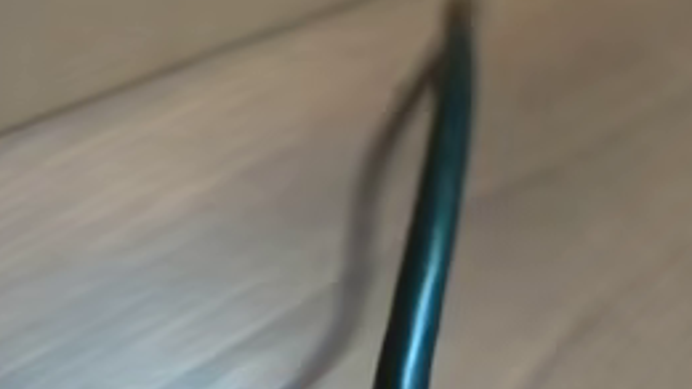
<question>In this picture, how far from the camera is pixel (536,254) (mm)? Reply in plain English.</question>
<answer>Roughly 537 mm.</answer>
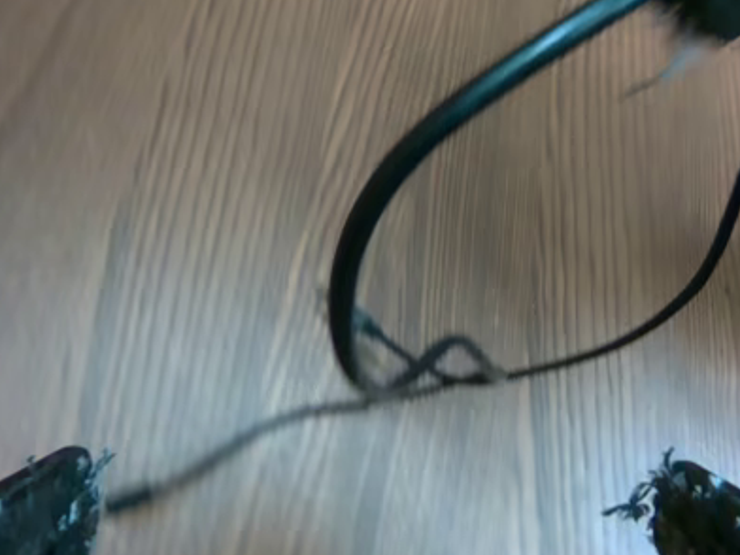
<question>In this picture, how far from the camera is pixel (586,495) (mm)? Reply in plain English.</question>
<answer>Roughly 387 mm.</answer>
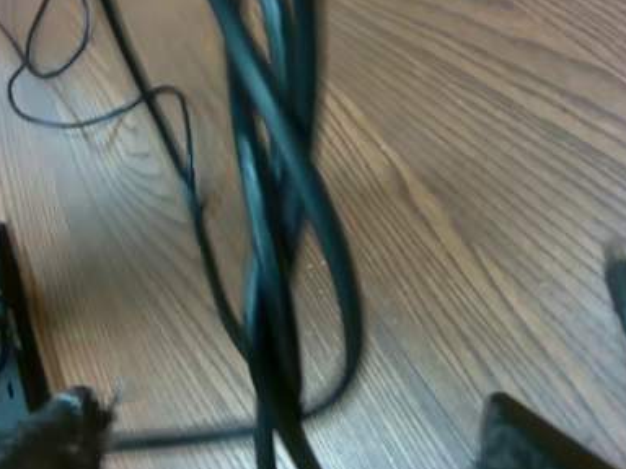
<question>In this picture, how far from the camera is pixel (484,271) (mm)? Reply in plain English.</question>
<answer>Roughly 308 mm.</answer>
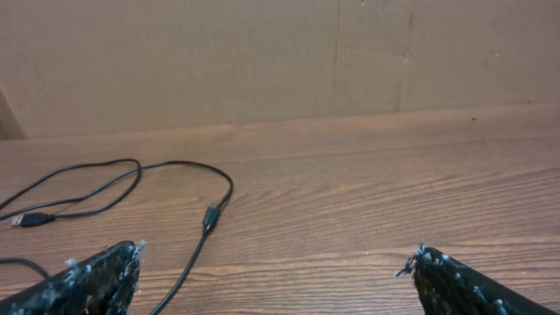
<question>In this picture, how far from the camera is pixel (477,59) (mm)? Reply in plain English.</question>
<answer>Roughly 597 mm.</answer>
